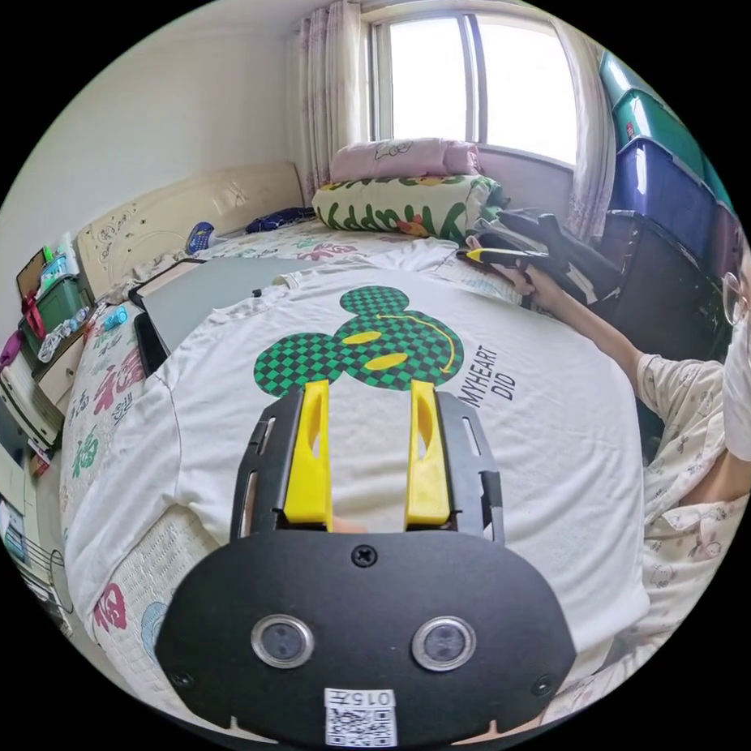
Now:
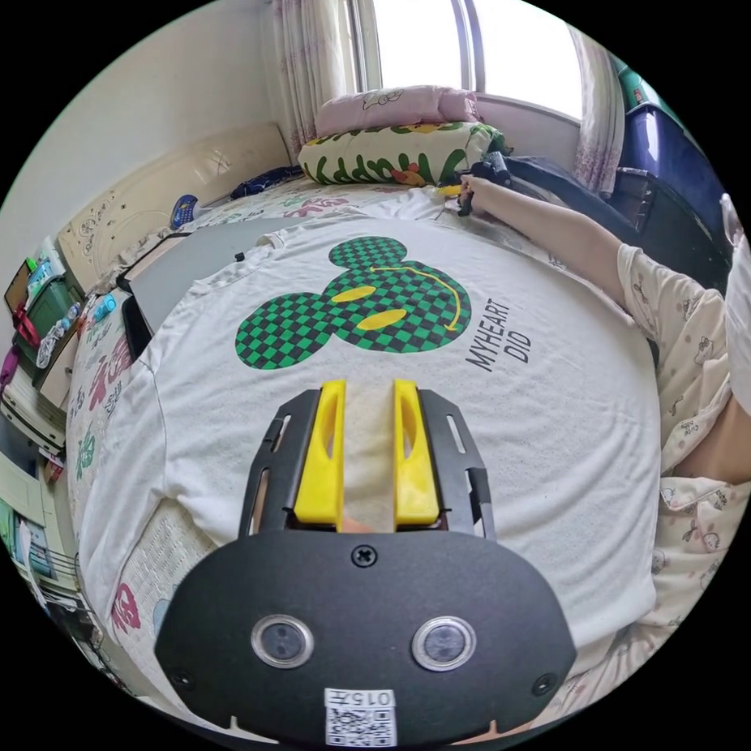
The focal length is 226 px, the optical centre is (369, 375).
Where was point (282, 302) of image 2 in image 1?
[298, 339]
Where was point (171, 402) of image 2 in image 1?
[188, 418]
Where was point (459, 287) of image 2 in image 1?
[454, 335]
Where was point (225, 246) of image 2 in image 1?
[242, 280]
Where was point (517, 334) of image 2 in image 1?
[503, 376]
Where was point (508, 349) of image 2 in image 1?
[494, 389]
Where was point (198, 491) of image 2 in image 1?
[211, 500]
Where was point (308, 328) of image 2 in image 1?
[321, 365]
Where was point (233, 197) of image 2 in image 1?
[247, 231]
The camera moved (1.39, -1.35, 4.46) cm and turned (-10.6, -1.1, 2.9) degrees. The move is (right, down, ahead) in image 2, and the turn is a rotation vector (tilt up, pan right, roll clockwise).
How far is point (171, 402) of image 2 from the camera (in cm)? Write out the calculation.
In image 1: (188, 418)
Lens distortion: too large to triangulate
Depth by eye ≈ 25.9 cm
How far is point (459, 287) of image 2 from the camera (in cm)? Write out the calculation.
In image 1: (454, 335)
Lens distortion: too large to triangulate
Depth by eye ≈ 35.0 cm
